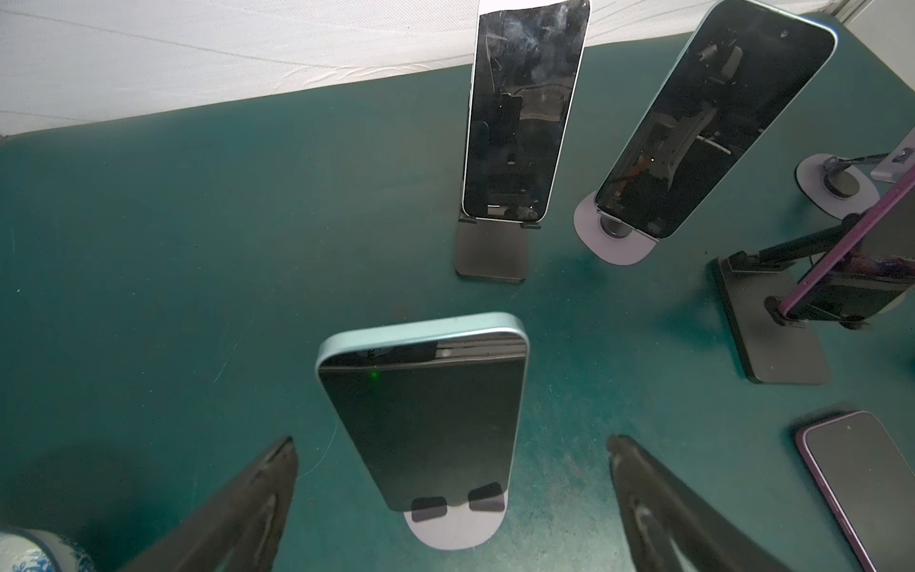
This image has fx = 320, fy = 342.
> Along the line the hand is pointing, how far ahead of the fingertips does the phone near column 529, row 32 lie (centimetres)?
18.9
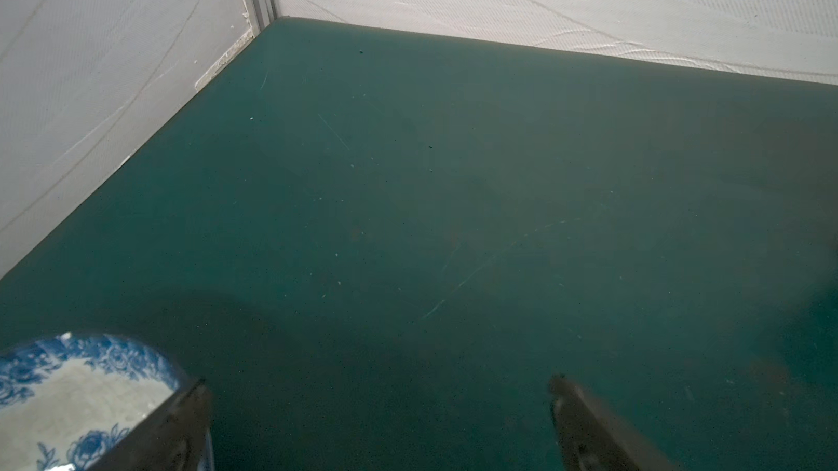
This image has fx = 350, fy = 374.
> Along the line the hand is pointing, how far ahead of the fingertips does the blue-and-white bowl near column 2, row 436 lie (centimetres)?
1.8
